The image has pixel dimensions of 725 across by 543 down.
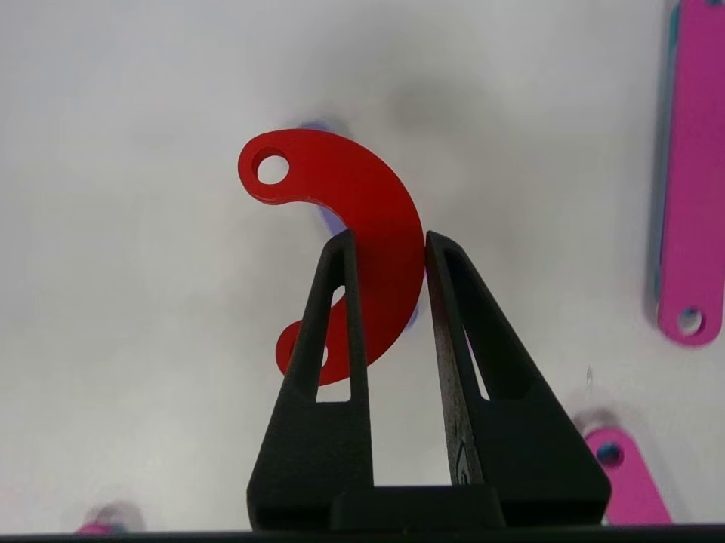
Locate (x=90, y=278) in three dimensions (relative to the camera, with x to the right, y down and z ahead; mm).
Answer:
(-116, 3, 206)

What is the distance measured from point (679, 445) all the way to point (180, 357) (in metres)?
0.196

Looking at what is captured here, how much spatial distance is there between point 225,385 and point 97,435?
0.204 feet

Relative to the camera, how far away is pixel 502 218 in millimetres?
186

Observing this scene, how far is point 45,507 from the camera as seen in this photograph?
209mm

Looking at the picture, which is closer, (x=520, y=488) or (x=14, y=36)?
(x=520, y=488)

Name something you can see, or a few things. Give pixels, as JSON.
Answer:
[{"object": "red curve", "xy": [362, 227]}]

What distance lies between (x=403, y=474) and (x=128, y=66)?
203mm

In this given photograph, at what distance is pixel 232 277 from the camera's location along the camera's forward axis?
0.651 feet

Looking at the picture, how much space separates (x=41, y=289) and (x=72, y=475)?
8.2cm

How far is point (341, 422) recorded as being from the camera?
0.248 feet

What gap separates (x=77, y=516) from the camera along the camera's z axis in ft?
0.681

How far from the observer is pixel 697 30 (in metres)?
0.167

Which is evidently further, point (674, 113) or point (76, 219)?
point (76, 219)

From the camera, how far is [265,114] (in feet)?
0.644

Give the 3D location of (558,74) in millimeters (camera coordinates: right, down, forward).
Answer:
(74, -75, 183)

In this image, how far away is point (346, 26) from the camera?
7.57 inches
